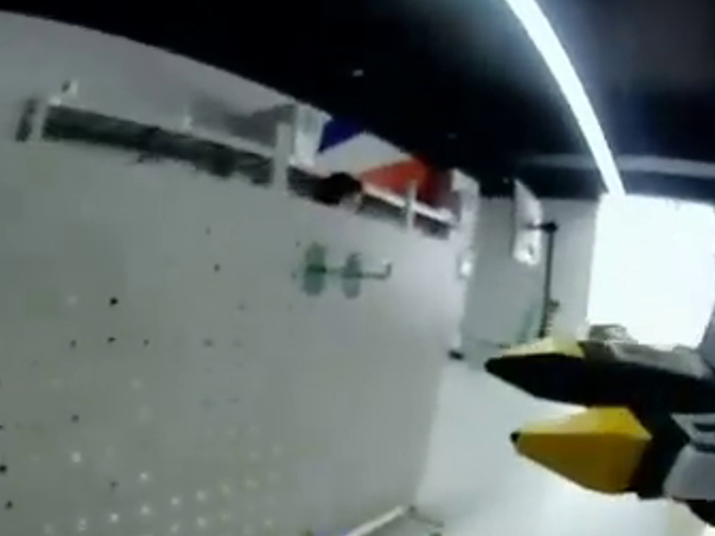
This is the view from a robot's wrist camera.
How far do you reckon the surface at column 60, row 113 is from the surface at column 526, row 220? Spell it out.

two hundred thirty-five centimetres

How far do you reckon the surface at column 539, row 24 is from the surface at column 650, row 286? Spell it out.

three hundred fifty-six centimetres

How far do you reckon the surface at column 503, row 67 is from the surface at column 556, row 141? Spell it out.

one hundred fifty-six centimetres

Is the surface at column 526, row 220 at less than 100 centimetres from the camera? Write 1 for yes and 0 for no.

0

